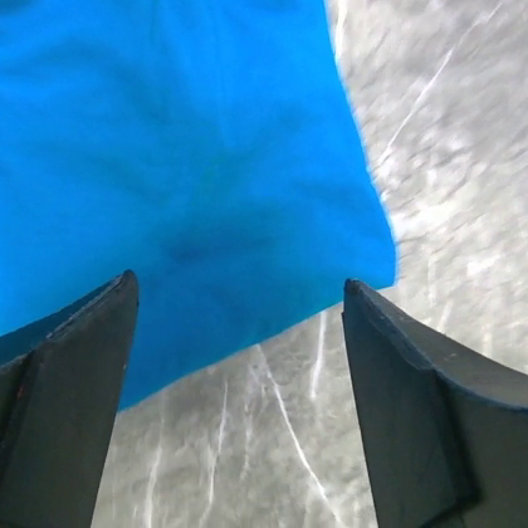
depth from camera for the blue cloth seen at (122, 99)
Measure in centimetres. 19.5
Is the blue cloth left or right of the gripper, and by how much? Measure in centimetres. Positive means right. -4.9
